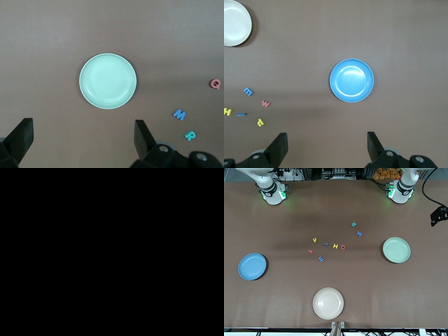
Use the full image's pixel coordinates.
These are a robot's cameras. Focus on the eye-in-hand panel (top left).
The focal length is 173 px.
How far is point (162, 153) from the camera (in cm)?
10.0
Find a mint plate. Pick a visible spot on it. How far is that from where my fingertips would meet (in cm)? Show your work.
Where the fingertips would meet: pixel (84, 128), depth: about 16.4 cm
Mint plate: pixel (107, 81), depth: about 62.4 cm
Forward = object depth - fingertip depth = 62.4 - 16.4 = 46.0 cm
Right of the fingertips: about 5.4 cm
Down from the fingertips: about 0.4 cm
Total distance = sqrt(forward^2 + right^2 + down^2) = sqrt(46.0^2 + 5.4^2 + 0.4^2) = 46.3 cm
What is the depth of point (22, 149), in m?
0.13
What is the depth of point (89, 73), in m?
0.62
